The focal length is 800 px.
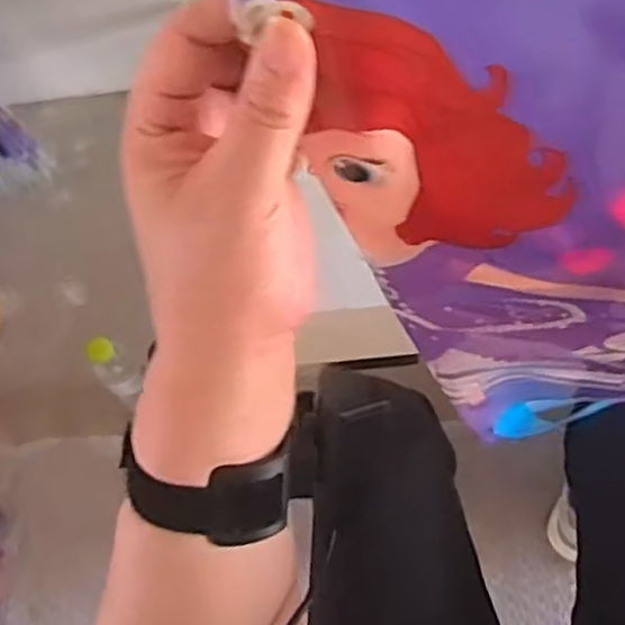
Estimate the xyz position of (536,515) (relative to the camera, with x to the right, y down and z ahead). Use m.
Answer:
(0.318, 0.285, 1.113)

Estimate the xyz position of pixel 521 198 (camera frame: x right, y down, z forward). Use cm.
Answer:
(8.4, -4.6, 31.1)

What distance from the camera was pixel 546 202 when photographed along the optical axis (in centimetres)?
31.3

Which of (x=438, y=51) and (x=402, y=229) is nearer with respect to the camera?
(x=438, y=51)

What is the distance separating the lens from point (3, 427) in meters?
1.258

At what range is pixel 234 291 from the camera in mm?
263

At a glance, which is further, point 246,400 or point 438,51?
point 246,400

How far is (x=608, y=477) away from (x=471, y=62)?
1.711 ft

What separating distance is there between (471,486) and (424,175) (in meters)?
0.924

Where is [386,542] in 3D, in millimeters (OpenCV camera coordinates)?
(62, 186, 656)

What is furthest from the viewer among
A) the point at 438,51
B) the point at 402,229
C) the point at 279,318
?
the point at 402,229

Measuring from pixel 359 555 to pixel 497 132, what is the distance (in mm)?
456

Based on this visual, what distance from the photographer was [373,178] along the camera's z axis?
0.970ft

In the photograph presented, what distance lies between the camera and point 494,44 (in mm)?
248

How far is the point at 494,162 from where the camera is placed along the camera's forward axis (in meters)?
0.295

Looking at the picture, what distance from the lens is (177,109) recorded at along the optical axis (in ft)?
0.863

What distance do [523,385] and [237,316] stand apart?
366 millimetres

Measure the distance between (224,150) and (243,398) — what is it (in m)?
0.094

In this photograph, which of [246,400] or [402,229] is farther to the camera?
[402,229]

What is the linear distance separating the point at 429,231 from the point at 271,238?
0.091 metres

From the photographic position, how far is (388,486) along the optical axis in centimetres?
67.0

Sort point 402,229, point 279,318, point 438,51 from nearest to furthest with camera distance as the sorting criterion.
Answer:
point 438,51 → point 279,318 → point 402,229

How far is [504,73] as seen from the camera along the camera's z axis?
0.853 feet
